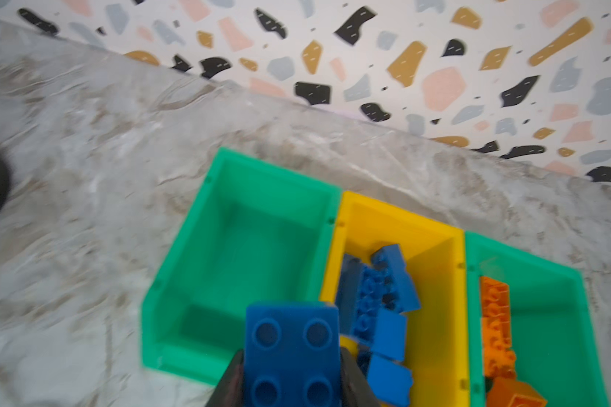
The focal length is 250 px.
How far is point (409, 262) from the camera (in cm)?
28.5
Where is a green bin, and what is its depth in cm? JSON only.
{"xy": [250, 248], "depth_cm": 27.6}
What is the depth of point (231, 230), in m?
0.280
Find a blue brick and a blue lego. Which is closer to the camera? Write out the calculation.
Blue brick: pixel (389, 326), depth ≈ 23.3 cm
Blue lego: pixel (292, 343), depth ≈ 8.1 cm
Comparison: 8.1 < 23.3
Answer: blue lego
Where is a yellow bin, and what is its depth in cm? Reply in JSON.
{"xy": [372, 224], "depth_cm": 24.9}
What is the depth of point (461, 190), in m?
0.352
